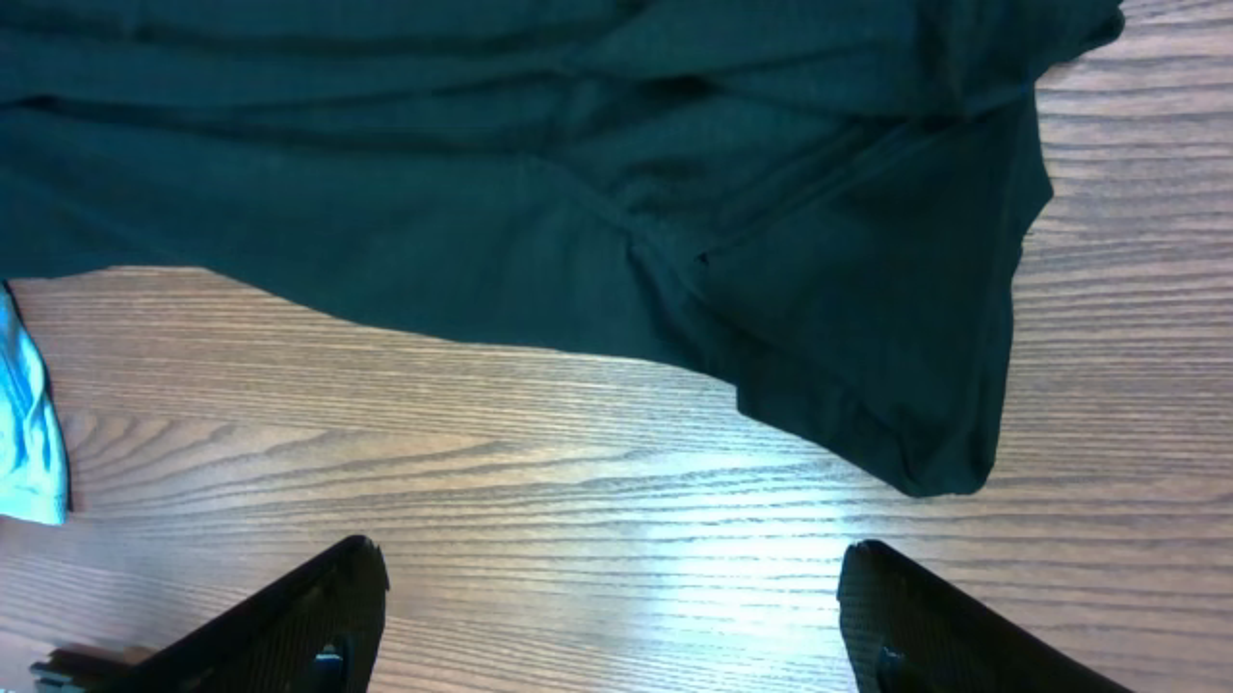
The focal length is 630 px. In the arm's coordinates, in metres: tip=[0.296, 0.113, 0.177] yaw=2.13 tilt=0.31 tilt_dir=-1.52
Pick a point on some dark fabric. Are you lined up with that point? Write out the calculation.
Dark fabric: at (717, 185)
Where the gripper would land: (728, 311)
Gap right in the image ≈ -0.007 m
Gap up in the image ≈ 0.051 m
Image right, in the arm's axes = (cos(yaw), sin(yaw)) = (cos(2.13), sin(2.13)) = (-0.531, 0.848)
Image up, in the arm's axes = (-sin(yaw), cos(yaw)) = (-0.848, -0.531)
Move = gap right × image right + gap up × image up = -0.007 × (-0.531, 0.848) + 0.051 × (-0.848, -0.531) = (-0.040, -0.033) m
New position = tip + move = (0.296, 0.113) + (-0.040, -0.033) = (0.256, 0.080) m
Length of the move = √((-0.040)² + (-0.033)²) = 0.052 m
Lined up (within 0.02 m)? 0.052 ≥ 0.02, so no
